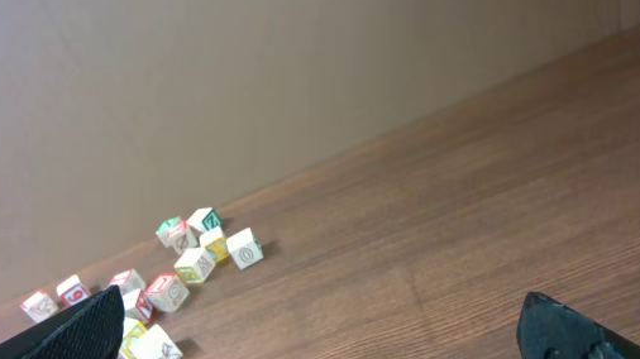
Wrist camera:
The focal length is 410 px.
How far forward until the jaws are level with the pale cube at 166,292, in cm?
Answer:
About 27.2 cm.
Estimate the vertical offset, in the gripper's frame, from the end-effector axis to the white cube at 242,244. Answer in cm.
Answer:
Down 20.6 cm.
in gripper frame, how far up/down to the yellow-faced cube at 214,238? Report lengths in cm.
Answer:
Down 22.1 cm.
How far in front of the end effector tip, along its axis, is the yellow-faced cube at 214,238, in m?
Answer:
About 0.341 m.
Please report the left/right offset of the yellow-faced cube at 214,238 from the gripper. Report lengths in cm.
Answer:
Left 13.2 cm.
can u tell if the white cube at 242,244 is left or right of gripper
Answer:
Left.
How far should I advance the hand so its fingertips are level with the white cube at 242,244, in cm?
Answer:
About 30.9 cm.
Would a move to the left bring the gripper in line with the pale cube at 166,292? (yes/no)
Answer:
Yes.
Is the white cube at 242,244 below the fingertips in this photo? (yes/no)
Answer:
No.
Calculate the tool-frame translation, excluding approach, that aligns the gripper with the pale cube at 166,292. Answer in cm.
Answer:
Left 17.0 cm, down 24.4 cm.
